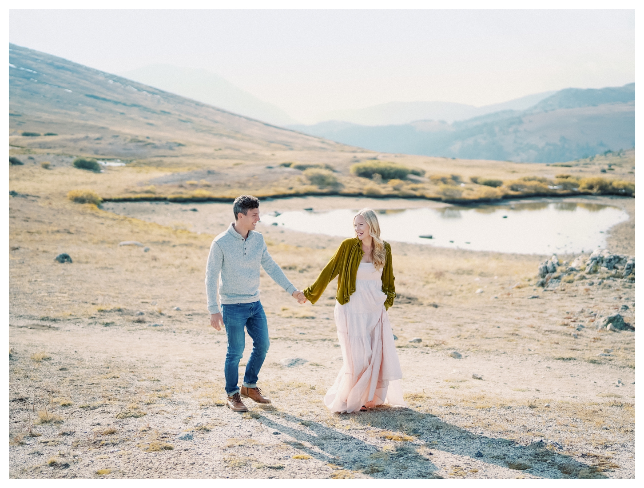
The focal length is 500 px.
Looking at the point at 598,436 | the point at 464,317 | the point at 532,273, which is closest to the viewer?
the point at 598,436

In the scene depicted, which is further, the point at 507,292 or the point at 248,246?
the point at 507,292

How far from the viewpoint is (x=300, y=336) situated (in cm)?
1027

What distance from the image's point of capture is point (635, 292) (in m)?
12.4

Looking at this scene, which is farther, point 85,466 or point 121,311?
point 121,311

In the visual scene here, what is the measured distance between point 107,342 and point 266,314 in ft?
13.1

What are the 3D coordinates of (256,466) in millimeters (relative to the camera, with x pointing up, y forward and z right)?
(-1907, 4285, -563)

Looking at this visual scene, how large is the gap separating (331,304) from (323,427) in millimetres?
8056

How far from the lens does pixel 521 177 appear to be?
5962 cm

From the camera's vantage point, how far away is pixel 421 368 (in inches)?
331

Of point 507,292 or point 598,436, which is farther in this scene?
point 507,292

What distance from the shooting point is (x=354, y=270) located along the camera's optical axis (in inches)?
213

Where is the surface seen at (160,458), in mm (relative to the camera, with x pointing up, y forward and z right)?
(-1897, 4414, -1429)

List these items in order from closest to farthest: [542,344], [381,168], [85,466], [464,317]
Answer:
[85,466] < [542,344] < [464,317] < [381,168]

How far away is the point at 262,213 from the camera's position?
114ft

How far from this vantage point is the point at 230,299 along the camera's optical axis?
530 cm

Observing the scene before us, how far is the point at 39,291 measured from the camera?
12242mm

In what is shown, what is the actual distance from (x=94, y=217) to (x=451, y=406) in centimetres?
2501

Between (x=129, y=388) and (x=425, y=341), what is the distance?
5903 millimetres

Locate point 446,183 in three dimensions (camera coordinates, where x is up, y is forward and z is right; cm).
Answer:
(663, 5456, 1358)

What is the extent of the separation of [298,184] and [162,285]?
34.3m

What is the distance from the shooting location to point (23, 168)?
4528 cm

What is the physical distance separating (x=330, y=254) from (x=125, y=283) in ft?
27.7
